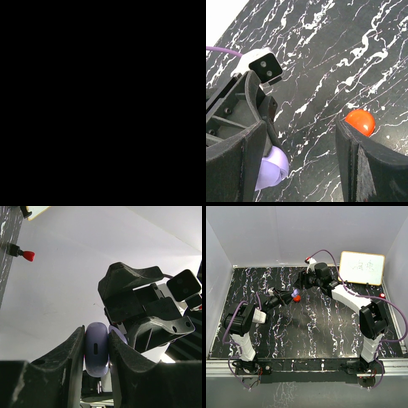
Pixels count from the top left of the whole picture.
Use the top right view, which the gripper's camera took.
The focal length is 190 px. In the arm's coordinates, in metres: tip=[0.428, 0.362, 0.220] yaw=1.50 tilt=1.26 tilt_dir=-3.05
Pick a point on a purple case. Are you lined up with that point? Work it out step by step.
Purple case: at (271, 168)
Where the gripper would land, going straight down: (353, 147)
Gap right in the picture ≈ -0.027 m
Gap up in the picture ≈ -0.034 m
Picture right, in the arm's axes = (cos(yaw), sin(yaw)) = (cos(1.50), sin(1.50)) = (0.071, 0.997)
Picture up, in the arm's axes = (-sin(yaw), cos(yaw)) = (-0.997, 0.071)
Move = gap right · picture right + gap up · picture up = -0.027 · (0.071, 0.997) + (-0.034) · (-0.997, 0.071) = (0.032, -0.029) m
New position = tip + move = (0.428, 0.362) + (0.032, -0.029) = (0.460, 0.333) m
Distance to move = √(0.032² + (-0.029)²) = 0.043 m
Lined up (within 0.02 m)? 0.043 ≥ 0.02, so no
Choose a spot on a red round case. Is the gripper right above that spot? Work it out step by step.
Red round case: at (360, 121)
Where the gripper would land, going straight down: (353, 147)
Gap right in the picture ≈ 0.019 m
Gap up in the picture ≈ 0.038 m
Picture right, in the arm's axes = (cos(yaw), sin(yaw)) = (cos(1.50), sin(1.50)) = (0.071, 0.997)
Picture up, in the arm's axes = (-sin(yaw), cos(yaw)) = (-0.997, 0.071)
Move = gap right · picture right + gap up · picture up = 0.019 · (0.071, 0.997) + 0.038 · (-0.997, 0.071) = (-0.037, 0.022) m
New position = tip + move = (0.428, 0.362) + (-0.037, 0.022) = (0.391, 0.384) m
Distance to move = √((-0.037)² + 0.022²) = 0.043 m
Lined up (within 0.02 m)? 0.043 ≥ 0.02, so no
